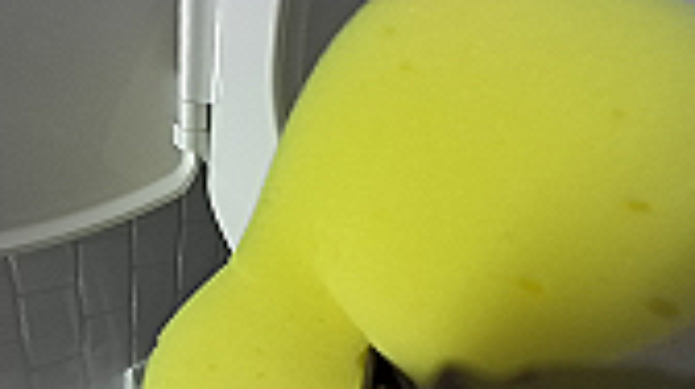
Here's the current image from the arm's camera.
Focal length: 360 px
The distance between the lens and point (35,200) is 0.265 m.
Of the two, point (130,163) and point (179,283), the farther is point (179,283).
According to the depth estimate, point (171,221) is 0.647 m from the camera.
